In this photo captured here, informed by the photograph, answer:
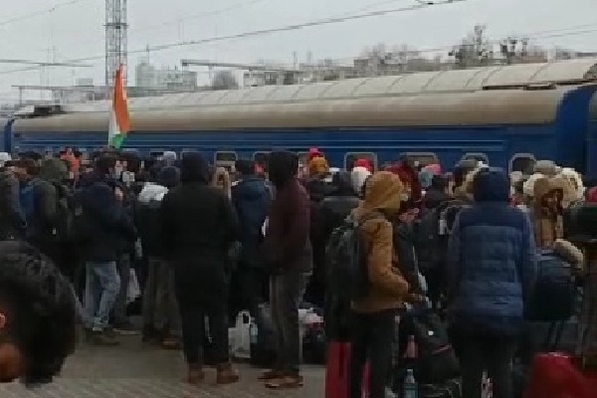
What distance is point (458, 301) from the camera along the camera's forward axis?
8.53m

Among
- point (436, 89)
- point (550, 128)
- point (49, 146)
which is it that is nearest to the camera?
point (550, 128)

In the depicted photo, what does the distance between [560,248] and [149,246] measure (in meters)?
5.54

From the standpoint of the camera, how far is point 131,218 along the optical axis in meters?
13.9

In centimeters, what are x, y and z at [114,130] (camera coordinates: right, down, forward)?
(-280, -104, 2295)

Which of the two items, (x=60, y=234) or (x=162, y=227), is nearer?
(x=162, y=227)

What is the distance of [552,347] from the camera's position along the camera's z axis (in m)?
8.66

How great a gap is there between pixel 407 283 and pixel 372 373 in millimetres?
641

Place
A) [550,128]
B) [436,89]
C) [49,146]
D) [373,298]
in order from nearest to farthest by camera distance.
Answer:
[373,298] < [550,128] < [436,89] < [49,146]

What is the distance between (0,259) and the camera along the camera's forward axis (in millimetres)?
2872

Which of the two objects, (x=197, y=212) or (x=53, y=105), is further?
(x=53, y=105)

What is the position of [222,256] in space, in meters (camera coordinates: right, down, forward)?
(-0.57, 0.43, 11.20)

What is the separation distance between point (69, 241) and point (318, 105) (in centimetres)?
1029

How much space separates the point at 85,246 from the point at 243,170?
65.4 inches

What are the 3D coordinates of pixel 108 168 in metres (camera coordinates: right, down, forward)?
(-1.70, -0.27, 13.46)

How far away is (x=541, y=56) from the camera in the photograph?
2526 inches

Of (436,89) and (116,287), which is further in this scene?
(436,89)

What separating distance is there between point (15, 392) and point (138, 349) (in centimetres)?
278

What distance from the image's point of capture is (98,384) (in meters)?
11.4

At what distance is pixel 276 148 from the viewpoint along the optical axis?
939 inches

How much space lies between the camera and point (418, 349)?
30.3 feet

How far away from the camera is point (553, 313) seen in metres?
8.55

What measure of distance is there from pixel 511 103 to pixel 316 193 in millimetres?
6050
